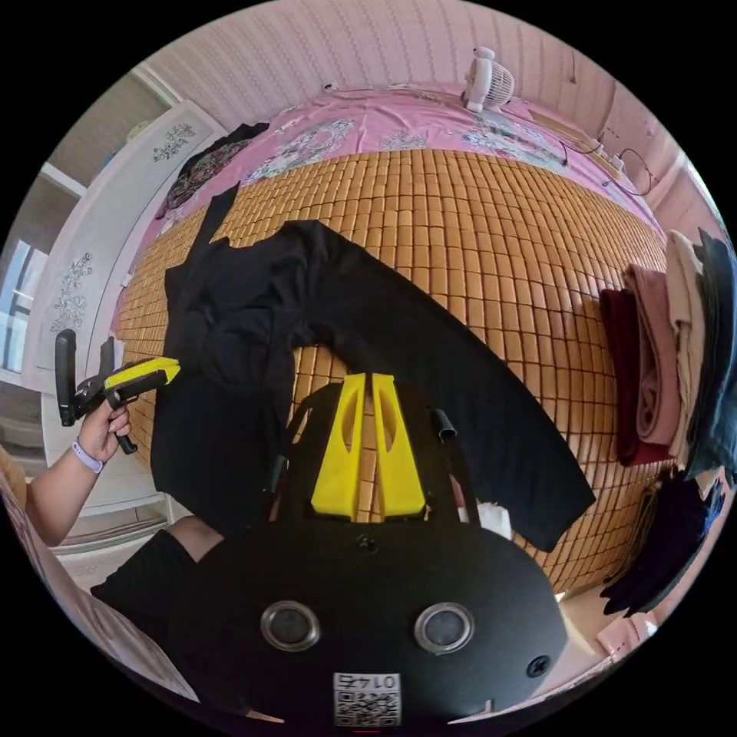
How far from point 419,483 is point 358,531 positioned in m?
0.026

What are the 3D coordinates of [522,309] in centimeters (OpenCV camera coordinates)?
(20.9, -8.8, 23.5)

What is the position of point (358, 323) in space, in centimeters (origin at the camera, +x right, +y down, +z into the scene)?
(-1.2, -6.6, 27.3)

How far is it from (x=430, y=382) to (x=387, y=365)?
56mm

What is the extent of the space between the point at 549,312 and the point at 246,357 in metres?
0.444

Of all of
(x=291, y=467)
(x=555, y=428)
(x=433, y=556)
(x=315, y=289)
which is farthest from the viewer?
(x=315, y=289)

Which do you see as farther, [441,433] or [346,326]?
[346,326]

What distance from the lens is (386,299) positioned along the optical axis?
0.272 metres

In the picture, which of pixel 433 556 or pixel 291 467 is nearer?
pixel 433 556

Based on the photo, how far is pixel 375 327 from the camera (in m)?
0.268

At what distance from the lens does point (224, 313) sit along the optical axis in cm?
31.0

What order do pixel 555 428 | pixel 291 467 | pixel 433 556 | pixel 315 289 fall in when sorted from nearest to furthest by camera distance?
pixel 433 556 < pixel 291 467 < pixel 555 428 < pixel 315 289

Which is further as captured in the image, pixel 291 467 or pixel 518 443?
pixel 518 443

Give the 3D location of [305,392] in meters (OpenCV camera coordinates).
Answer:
(-0.084, 0.025, 0.281)

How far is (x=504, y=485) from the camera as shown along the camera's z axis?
210mm

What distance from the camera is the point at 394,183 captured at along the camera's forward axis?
0.987 feet

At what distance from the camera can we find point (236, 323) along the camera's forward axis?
0.302 meters

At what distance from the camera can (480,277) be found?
25.3 cm

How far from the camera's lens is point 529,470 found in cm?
20.6

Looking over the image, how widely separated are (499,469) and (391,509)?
0.232 m

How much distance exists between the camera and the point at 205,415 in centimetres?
30.0

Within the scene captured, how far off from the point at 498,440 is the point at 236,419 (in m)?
0.362

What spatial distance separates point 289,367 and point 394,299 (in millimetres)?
169
